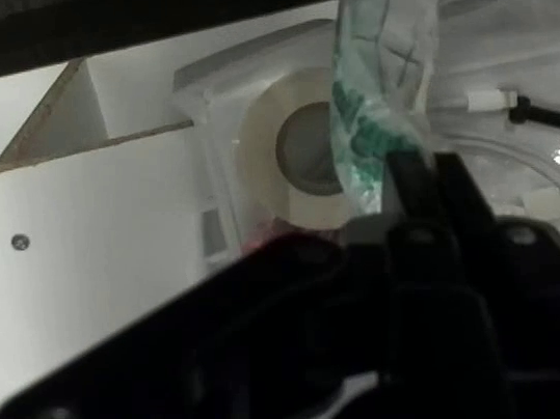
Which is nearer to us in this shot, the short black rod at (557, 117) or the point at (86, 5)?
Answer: The short black rod at (557, 117)
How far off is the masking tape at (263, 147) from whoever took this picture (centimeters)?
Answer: Roughly 25.1 centimeters
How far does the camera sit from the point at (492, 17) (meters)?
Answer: Roughly 0.241 meters
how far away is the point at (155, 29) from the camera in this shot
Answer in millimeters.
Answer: Roughly 649 millimeters
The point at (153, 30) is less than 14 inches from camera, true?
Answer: No
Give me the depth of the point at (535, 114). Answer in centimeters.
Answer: Roughly 27.4 centimeters
